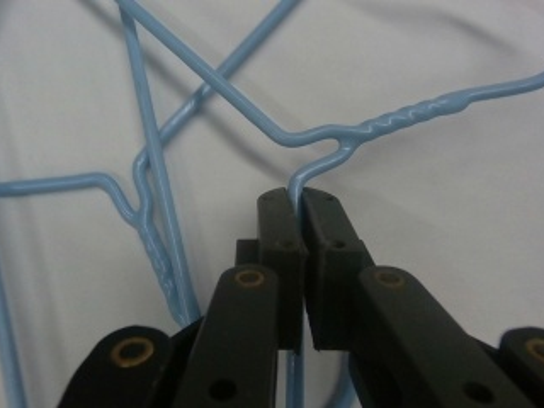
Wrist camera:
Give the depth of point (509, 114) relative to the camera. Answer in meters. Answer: 0.13
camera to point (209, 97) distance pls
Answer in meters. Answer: 0.13
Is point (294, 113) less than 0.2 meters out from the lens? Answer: Yes
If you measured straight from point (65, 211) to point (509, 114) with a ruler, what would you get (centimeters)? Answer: 15
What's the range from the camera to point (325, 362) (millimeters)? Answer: 109
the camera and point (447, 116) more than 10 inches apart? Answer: No
